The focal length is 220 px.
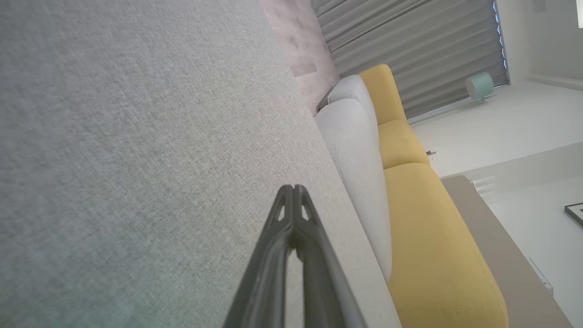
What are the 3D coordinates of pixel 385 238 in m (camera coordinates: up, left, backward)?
(-0.234, -0.336, -0.795)

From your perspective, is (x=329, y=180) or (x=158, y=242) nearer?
(x=158, y=242)

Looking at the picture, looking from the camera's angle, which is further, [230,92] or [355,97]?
[355,97]

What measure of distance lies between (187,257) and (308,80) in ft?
6.17

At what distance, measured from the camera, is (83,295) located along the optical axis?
8.8 centimetres

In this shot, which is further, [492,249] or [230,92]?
[492,249]

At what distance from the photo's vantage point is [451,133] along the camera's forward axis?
7.803 feet

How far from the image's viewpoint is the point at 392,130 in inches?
91.54

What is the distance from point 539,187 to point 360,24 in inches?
109.22

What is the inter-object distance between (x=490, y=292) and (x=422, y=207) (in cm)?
50.3

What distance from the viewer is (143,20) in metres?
0.14

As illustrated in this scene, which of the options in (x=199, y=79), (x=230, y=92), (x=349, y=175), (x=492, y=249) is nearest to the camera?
(x=199, y=79)

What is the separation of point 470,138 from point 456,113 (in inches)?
35.76

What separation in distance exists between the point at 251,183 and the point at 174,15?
0.14 metres

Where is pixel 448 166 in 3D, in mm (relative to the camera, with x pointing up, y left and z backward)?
(68, -1344, -1877)

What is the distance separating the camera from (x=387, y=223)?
91.7 cm

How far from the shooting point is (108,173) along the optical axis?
0.10 m

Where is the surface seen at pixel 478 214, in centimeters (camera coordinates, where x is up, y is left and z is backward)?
(-24.9, -114.9, -133.1)

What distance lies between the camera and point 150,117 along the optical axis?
5.09 inches

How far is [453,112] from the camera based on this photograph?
287.6 centimetres

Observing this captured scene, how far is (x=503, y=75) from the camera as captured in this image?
2819 mm

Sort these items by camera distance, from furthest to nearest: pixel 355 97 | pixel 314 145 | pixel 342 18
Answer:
pixel 342 18, pixel 355 97, pixel 314 145

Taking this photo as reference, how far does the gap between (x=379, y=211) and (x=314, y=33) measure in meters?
2.61
